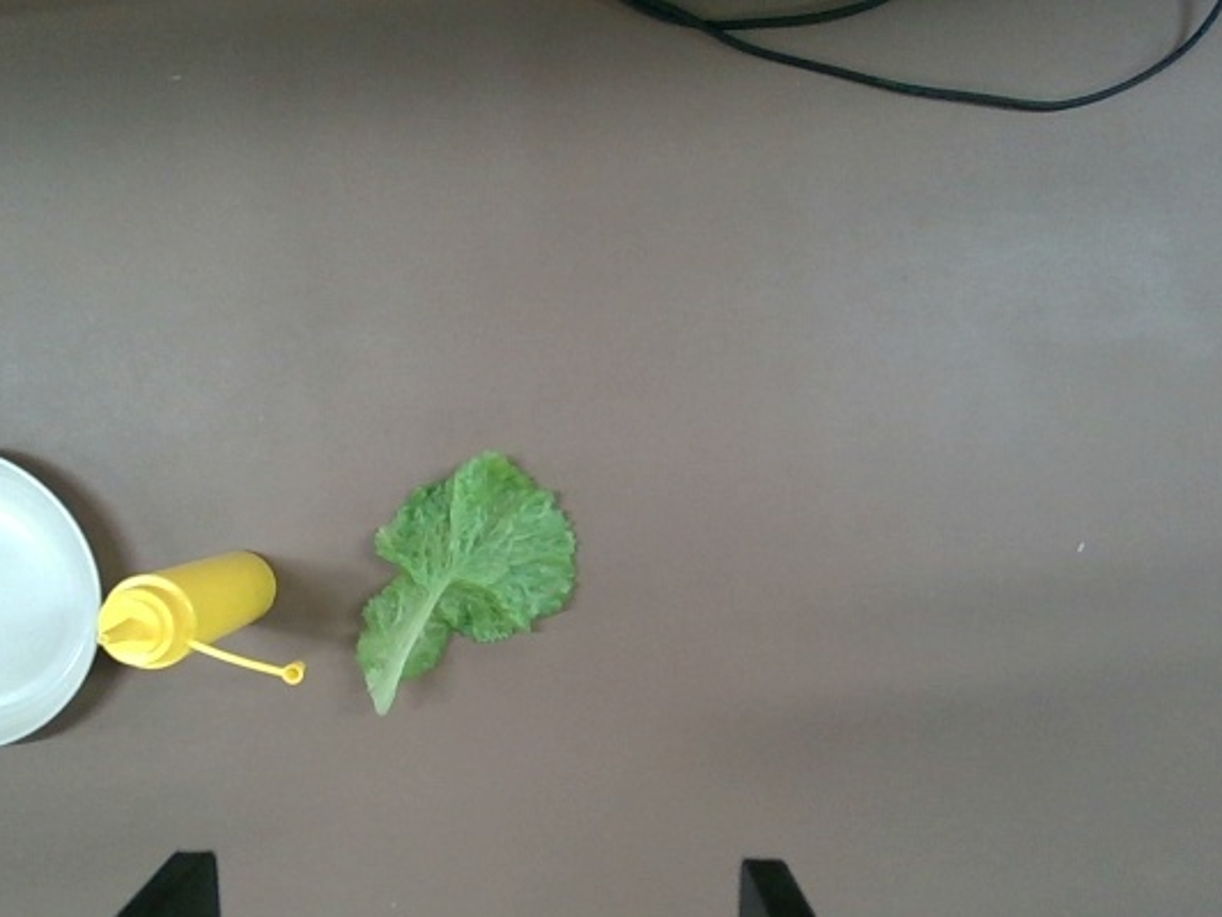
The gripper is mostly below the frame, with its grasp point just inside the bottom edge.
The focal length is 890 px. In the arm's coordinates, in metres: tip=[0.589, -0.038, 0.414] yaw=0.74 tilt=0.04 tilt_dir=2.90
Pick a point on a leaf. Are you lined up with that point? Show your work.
Leaf: at (481, 541)
Going straight down, the gripper lands at: (537, 596)
Error right in the picture ~ -0.033 m
Error up in the picture ~ 0.036 m
Picture right, in the arm's axes = (cos(yaw), sin(yaw)) = (cos(0.74), sin(0.74)) = (0.738, 0.674)
Picture up, in the arm's axes = (-sin(yaw), cos(yaw)) = (-0.674, 0.738)
Move = error right * picture right + error up * picture up = -0.033 * (0.738, 0.674) + 0.036 * (-0.674, 0.738) = (-0.049, 0.004) m
Target = tip + move = (0.589, -0.038) + (-0.049, 0.004) = (0.540, -0.034) m
Length of the move = sqrt((-0.049)**2 + 0.004**2) = 0.049 m
Lined up (within 0.02 m)? 0.049 >= 0.02, so no
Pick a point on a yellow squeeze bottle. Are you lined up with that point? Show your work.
Yellow squeeze bottle: at (164, 614)
Going straight down, the gripper lands at: (537, 596)
Error right in the picture ~ -0.178 m
Error up in the picture ~ 0.011 m, ignoring height (the point only appears below the landing spot because of the viewpoint)
Picture right, in the arm's axes = (cos(yaw), sin(yaw)) = (cos(0.74), sin(0.74)) = (0.738, 0.674)
Picture up, in the arm's axes = (-sin(yaw), cos(yaw)) = (-0.674, 0.738)
Move = error right * picture right + error up * picture up = -0.178 * (0.738, 0.674) + 0.011 * (-0.674, 0.738) = (-0.139, -0.112) m
Target = tip + move = (0.589, -0.038) + (-0.139, -0.112) = (0.450, -0.150) m
Length of the move = sqrt((-0.139)**2 + (-0.112)**2) = 0.179 m
Lined up (within 0.02 m)? 0.179 >= 0.02, so no
